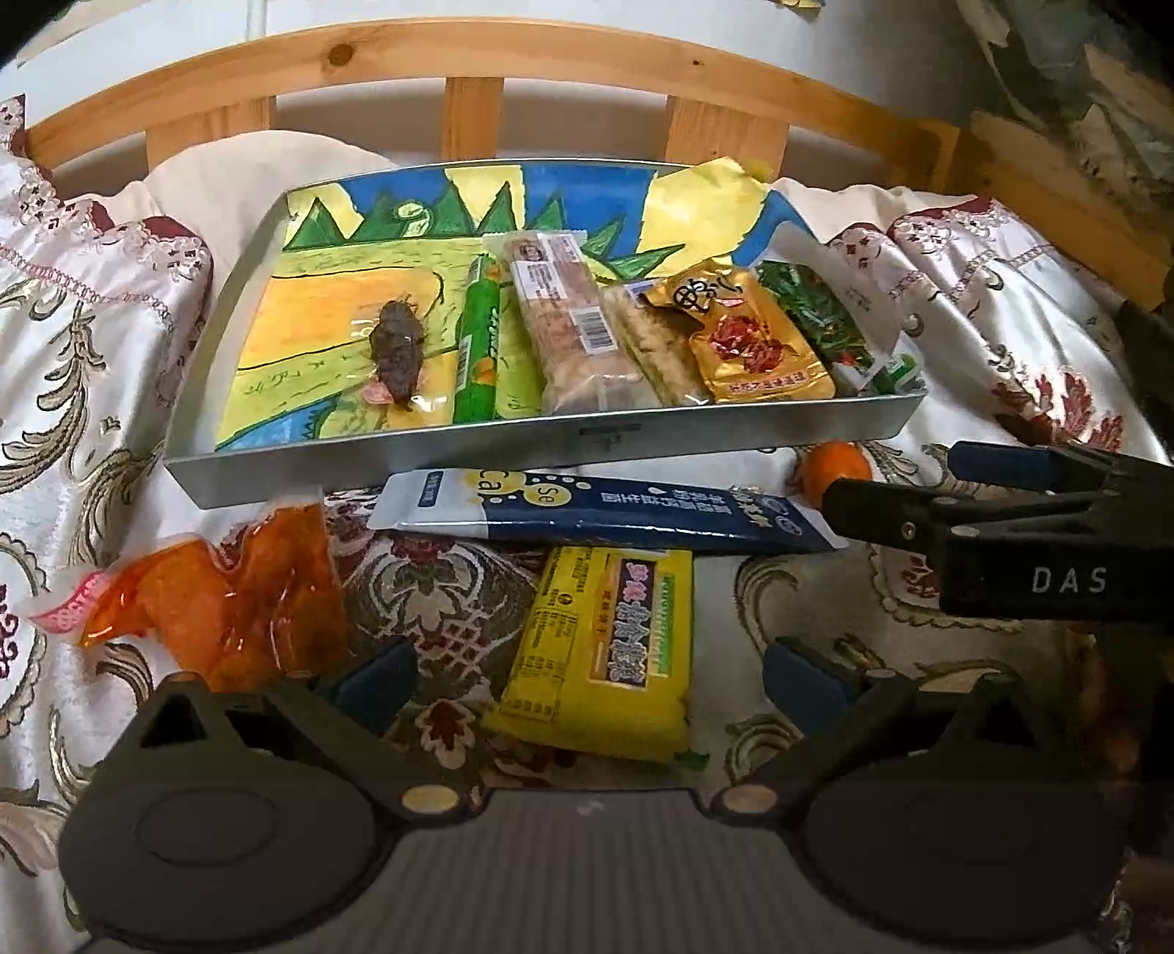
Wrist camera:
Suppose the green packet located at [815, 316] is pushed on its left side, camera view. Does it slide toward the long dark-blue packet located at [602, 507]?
No

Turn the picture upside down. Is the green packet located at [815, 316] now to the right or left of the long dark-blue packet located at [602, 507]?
Left

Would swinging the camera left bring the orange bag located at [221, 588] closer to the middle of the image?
Yes

